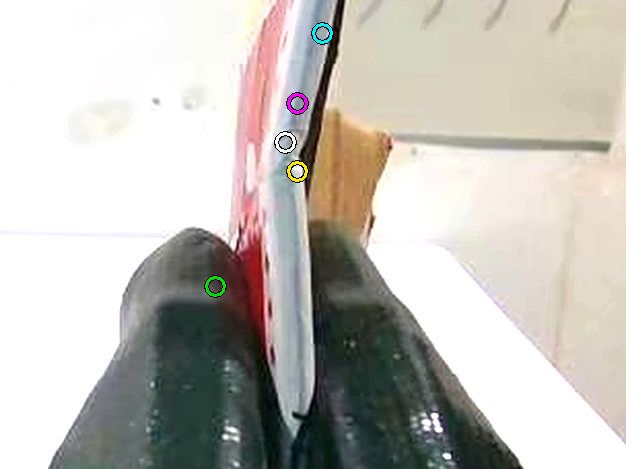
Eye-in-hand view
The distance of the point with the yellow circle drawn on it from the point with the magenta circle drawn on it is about 0.6 centimetres.
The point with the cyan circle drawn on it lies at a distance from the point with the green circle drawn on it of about 2.3 centimetres.
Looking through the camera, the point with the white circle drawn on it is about 6.9 centimetres away.
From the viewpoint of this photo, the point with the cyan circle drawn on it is 6.8 centimetres away.
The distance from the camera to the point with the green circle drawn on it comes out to 7.3 centimetres.
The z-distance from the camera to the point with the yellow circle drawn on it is 6.9 centimetres.
